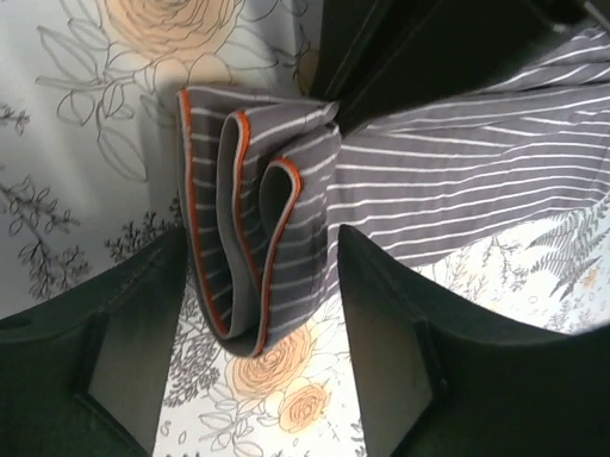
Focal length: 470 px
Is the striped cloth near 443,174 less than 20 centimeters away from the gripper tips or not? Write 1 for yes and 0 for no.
1
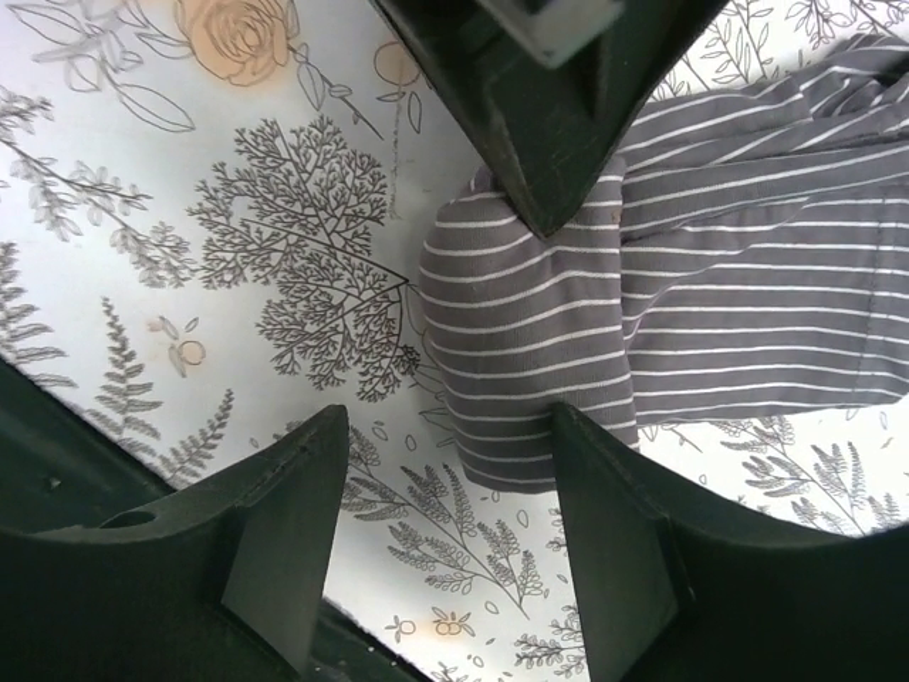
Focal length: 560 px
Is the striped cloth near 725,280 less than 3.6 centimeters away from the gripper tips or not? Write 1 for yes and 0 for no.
0
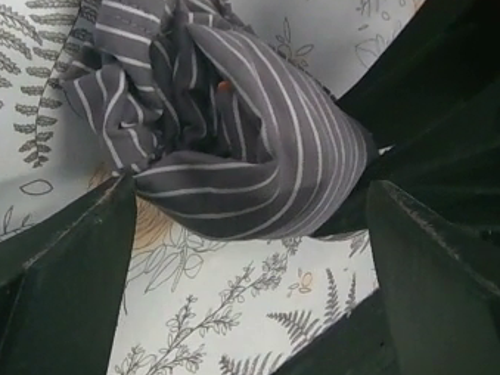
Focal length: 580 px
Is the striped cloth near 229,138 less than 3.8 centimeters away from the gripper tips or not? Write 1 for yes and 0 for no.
1
